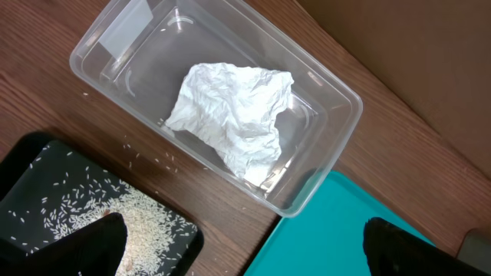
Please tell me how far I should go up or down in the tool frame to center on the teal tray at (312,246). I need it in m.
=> Down: 0.272 meters
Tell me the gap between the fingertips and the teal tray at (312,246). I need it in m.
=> Roughly 0.368 meters
